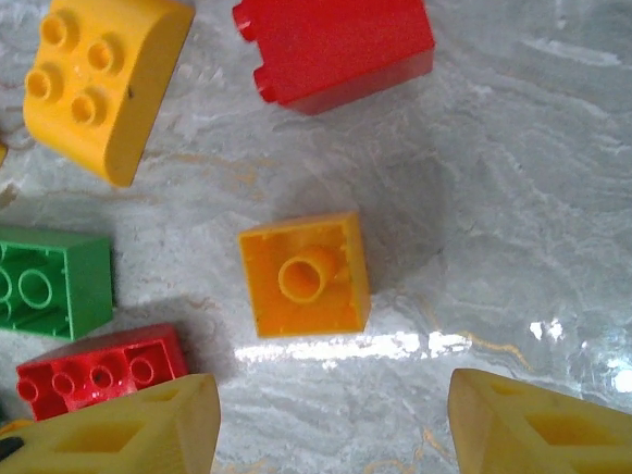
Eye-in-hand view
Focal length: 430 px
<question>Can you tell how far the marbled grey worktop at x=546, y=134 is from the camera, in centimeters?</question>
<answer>11.5 cm</answer>
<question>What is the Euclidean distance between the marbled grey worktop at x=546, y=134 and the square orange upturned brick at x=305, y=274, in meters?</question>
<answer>0.078 m</answer>
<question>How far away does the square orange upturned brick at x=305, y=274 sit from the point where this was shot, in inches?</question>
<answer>4.8 in</answer>
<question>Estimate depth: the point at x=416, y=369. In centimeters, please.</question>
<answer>13.8 cm</answer>
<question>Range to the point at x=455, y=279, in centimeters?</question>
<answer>12.9 cm</answer>
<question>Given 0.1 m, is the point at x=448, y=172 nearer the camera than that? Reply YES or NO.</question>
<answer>NO</answer>
